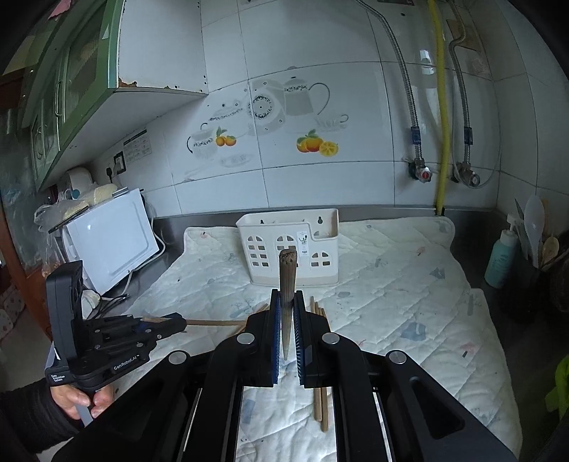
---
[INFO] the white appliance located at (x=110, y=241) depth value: 51.8 cm.
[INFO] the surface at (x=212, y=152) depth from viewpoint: 56.7 cm.
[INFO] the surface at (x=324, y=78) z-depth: 40.0 cm.
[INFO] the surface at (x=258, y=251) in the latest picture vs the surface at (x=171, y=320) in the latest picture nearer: The surface at (x=171, y=320) in the latest picture.
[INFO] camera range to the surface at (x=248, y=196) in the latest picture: 60.2 cm.
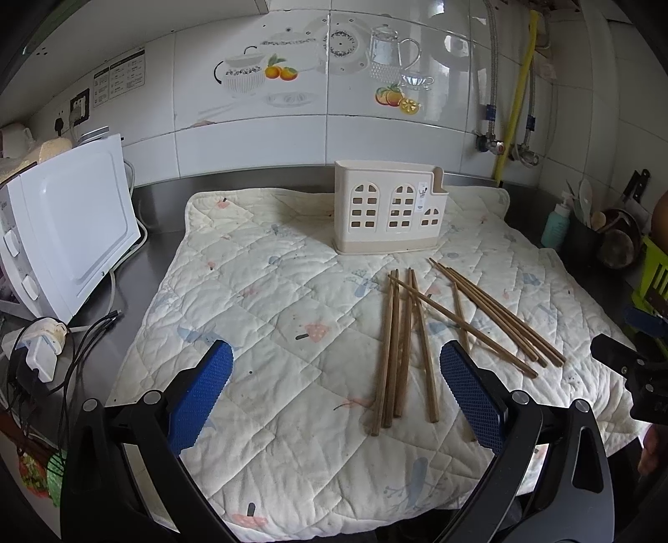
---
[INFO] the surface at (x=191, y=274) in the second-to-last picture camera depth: 54.6 cm.
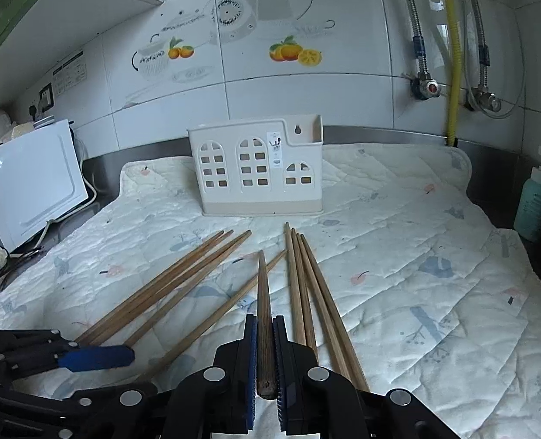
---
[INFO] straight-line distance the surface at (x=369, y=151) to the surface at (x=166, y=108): 45.0 cm.
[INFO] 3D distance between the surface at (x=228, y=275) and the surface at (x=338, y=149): 33.3 cm.
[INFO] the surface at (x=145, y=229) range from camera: 40.2 cm.
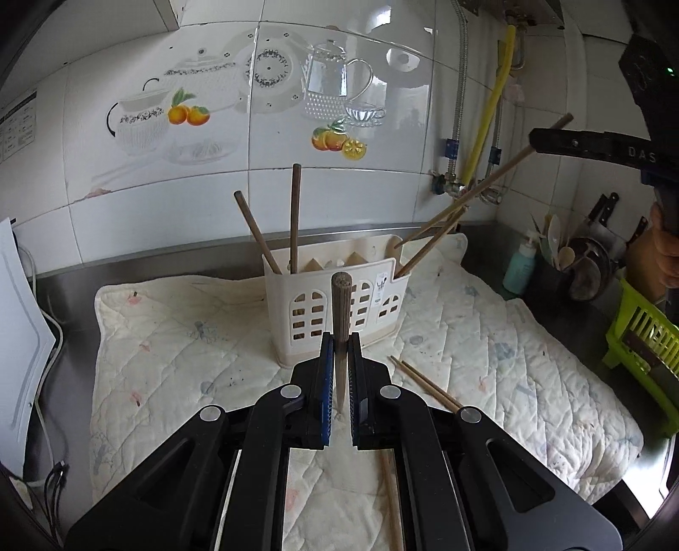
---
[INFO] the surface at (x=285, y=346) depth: 31.1 cm.
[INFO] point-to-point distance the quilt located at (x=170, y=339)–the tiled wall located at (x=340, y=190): 37.6 cm.
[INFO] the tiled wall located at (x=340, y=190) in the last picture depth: 44.3 cm.
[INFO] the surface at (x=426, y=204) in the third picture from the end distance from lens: 39.8 cm.
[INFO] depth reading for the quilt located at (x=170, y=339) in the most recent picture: 32.9 cm.
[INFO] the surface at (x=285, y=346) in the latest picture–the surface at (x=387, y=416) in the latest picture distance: 26.2 cm.
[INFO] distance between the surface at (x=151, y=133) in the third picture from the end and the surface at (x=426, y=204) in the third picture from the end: 59.2 cm.
